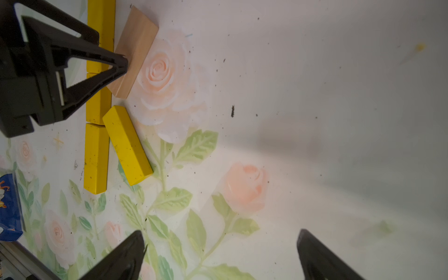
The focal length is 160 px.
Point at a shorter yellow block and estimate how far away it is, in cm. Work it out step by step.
Location: (137, 169)
Endpoints: (111, 108), (142, 180)
Span in pixels = √((142 - 111)² + (180 - 108)²) = 78 px
Actual span ≈ 9.4 cm
Distance from the camera = focal length × actual span / span in pixels = 160 × 9.4 / 78 = 19.3 cm
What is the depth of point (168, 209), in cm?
19.6
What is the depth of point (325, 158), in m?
0.127
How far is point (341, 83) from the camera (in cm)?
11.8
